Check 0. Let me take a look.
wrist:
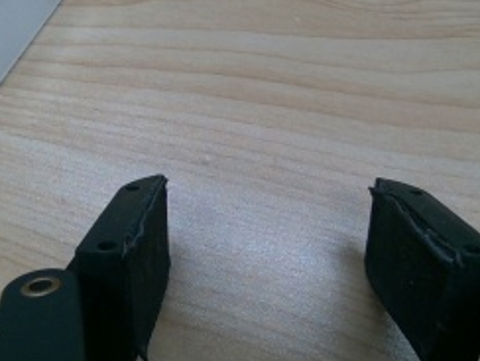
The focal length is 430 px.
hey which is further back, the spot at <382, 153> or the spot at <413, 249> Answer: the spot at <382, 153>
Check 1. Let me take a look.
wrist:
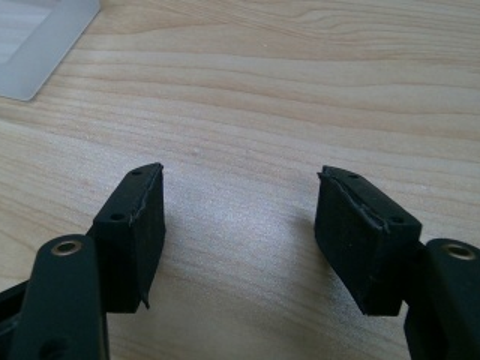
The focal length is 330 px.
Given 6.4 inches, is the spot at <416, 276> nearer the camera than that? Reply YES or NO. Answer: YES
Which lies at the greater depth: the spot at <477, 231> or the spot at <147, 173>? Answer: the spot at <477, 231>
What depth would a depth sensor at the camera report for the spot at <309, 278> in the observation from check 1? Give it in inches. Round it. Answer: ~4 inches
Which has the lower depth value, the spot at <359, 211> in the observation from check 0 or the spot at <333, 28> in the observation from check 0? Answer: the spot at <359, 211> in the observation from check 0
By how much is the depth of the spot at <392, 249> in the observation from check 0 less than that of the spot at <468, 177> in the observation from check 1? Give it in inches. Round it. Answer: 2 inches
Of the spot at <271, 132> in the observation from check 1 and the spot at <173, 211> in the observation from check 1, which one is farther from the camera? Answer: the spot at <271, 132> in the observation from check 1
